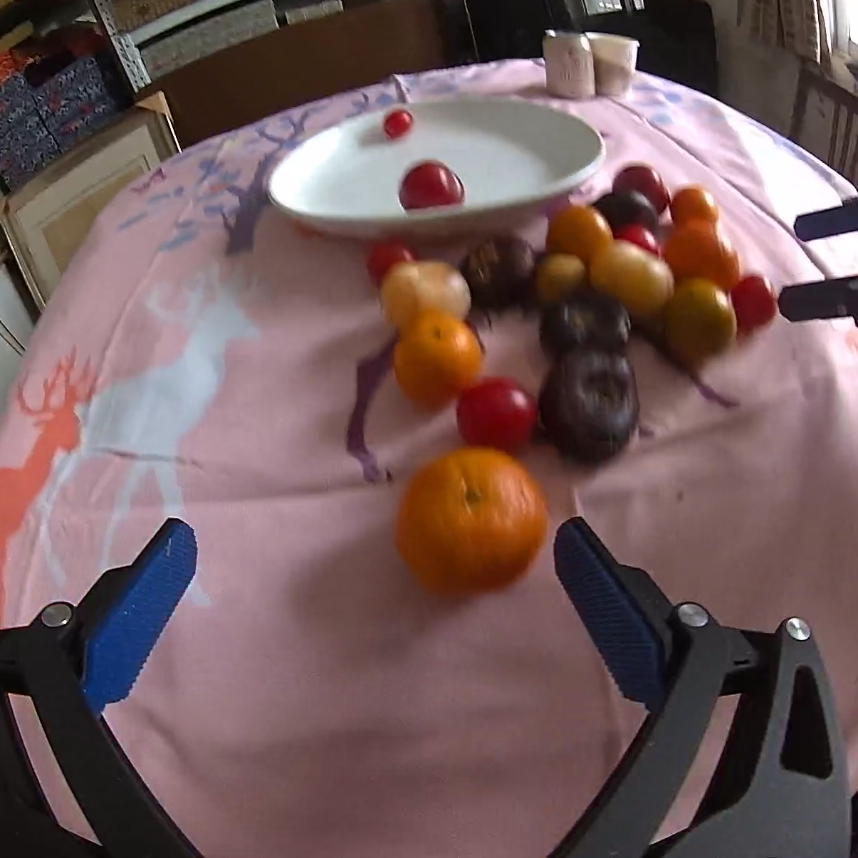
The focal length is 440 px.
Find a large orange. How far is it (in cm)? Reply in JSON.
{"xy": [470, 520], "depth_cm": 11.1}
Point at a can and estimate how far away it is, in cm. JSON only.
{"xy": [569, 65], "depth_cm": 37.2}
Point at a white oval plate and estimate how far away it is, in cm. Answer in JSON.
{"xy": [552, 147], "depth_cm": 29.0}
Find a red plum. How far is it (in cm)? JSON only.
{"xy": [431, 186], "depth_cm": 22.9}
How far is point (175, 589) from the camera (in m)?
0.10
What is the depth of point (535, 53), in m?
0.87
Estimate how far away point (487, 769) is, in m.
0.09
